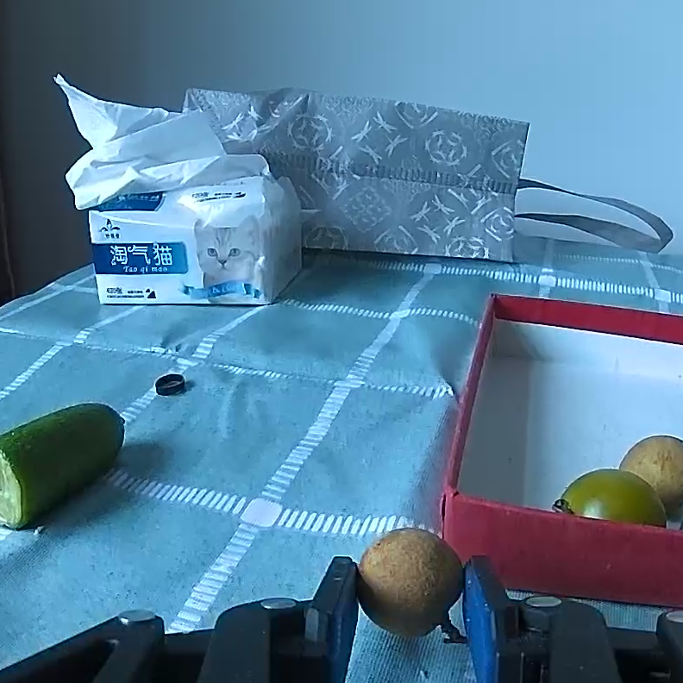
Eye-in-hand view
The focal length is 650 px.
Q: Which is horizontally closer to the left edge of the image, the round green fruit at (x=610, y=496) or the round brown fruit at (x=409, y=569)?
A: the round brown fruit
Q: After a horizontal flip of the image, would the round green fruit at (x=610, y=496) sit on the right side of the round brown fruit at (x=409, y=569)?
A: no
